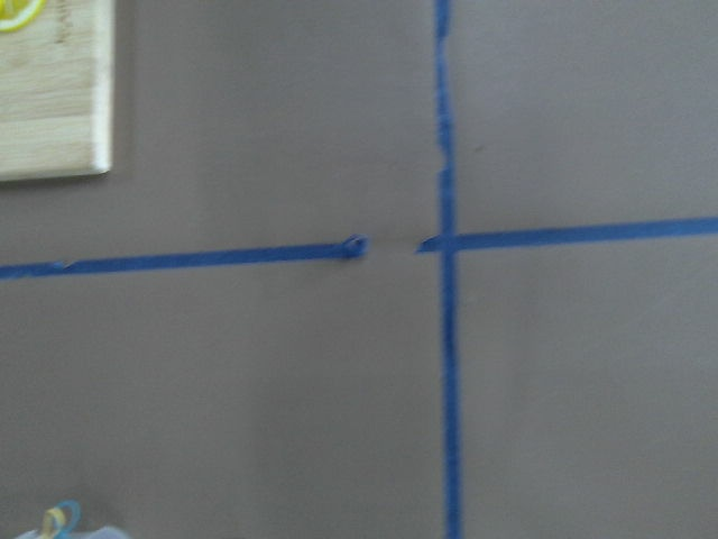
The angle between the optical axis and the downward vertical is 8°.
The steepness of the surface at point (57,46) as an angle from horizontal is 2°.
